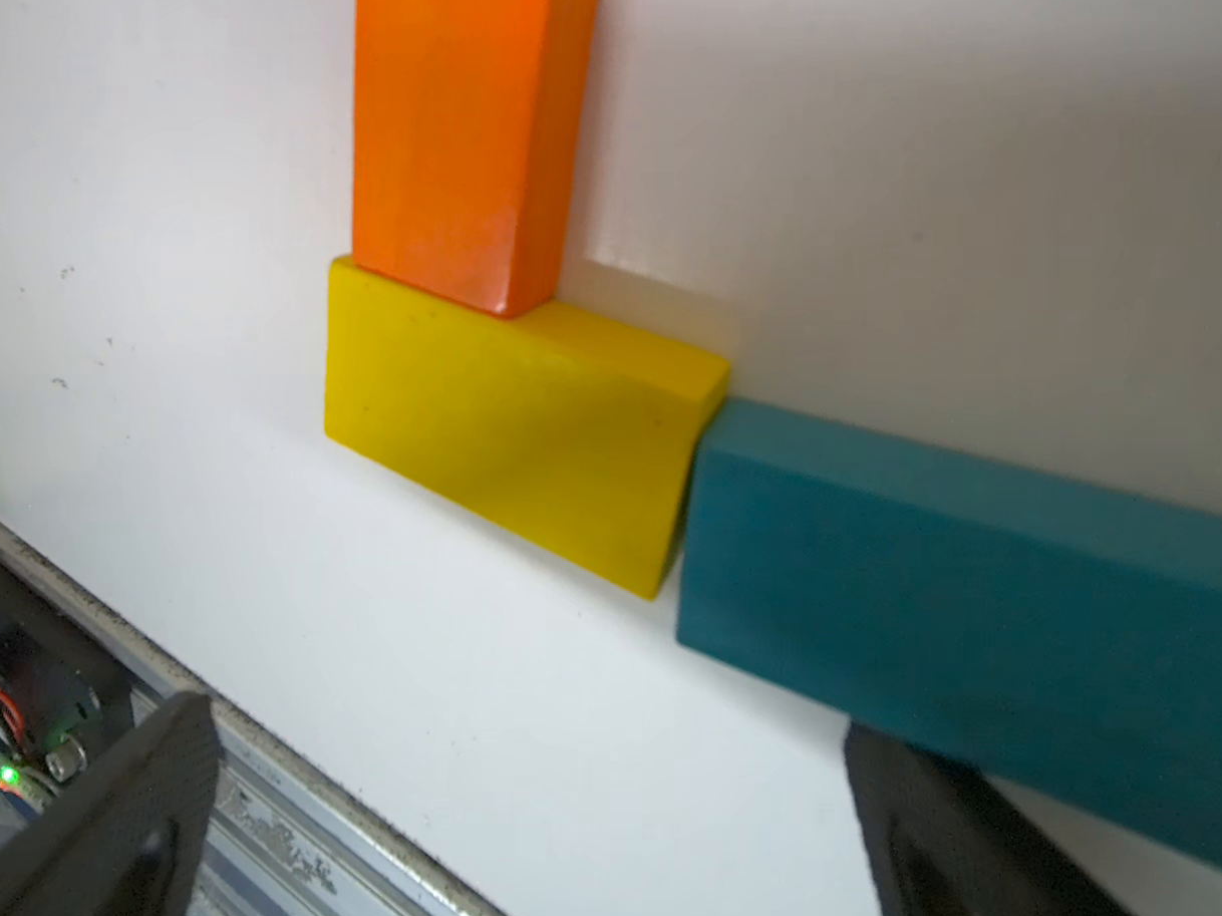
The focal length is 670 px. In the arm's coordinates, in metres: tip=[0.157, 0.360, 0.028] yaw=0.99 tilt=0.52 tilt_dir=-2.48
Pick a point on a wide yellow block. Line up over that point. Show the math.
Wide yellow block: pixel (544, 413)
Going straight down, the gripper lands at: (589, 638)
Gap right in the image ≈ -0.003 m
Gap up in the image ≈ 0.042 m
Image right, in the arm's axes = (cos(yaw), sin(yaw)) = (cos(0.99), sin(0.99)) = (0.549, 0.836)
Image up, in the arm's axes = (-sin(yaw), cos(yaw)) = (-0.836, 0.549)
Move = gap right * image right + gap up * image up = -0.003 * (0.549, 0.836) + 0.042 * (-0.836, 0.549) = (-0.037, 0.021) m
Target = tip + move = (0.157, 0.360) + (-0.037, 0.021) = (0.120, 0.381) m
Length of the move = sqrt((-0.037)^2 + 0.021^2) = 0.043 m
Lined up to begin with (within 0.02 m)? 0.043 >= 0.02, so no
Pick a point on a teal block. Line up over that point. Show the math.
Teal block: pixel (1106, 644)
Going straight down, the gripper lands at: (589, 638)
Gap right in the image ≈ 0.060 m
Gap up in the image ≈ 0.031 m
Image right, in the arm's axes = (cos(yaw), sin(yaw)) = (cos(0.99), sin(0.99)) = (0.549, 0.836)
Image up, in the arm's axes = (-sin(yaw), cos(yaw)) = (-0.836, 0.549)
Move = gap right * image right + gap up * image up = 0.060 * (0.549, 0.836) + 0.031 * (-0.836, 0.549) = (0.007, 0.067) m
Target = tip + move = (0.157, 0.360) + (0.007, 0.067) = (0.164, 0.427) m
Length of the move = sqrt(0.007^2 + 0.067^2) = 0.067 m
Lined up to begin with (within 0.02 m)? 0.067 >= 0.02, so no
